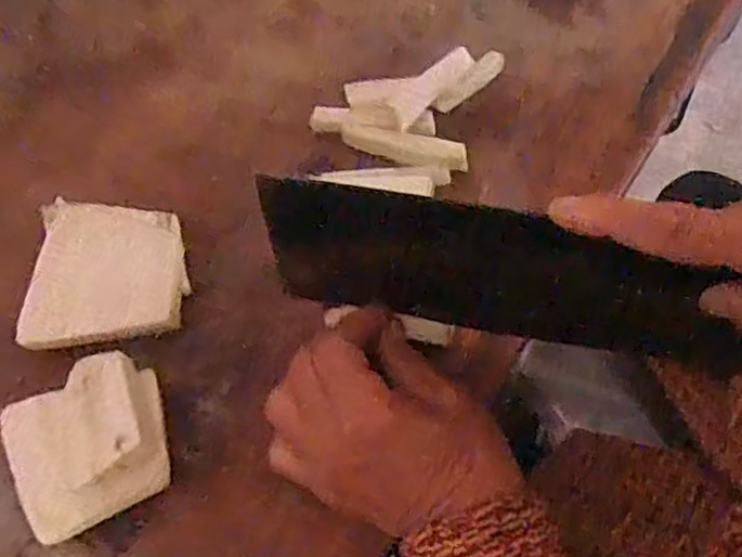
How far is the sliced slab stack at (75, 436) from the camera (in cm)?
33.1
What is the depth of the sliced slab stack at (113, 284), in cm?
36.5
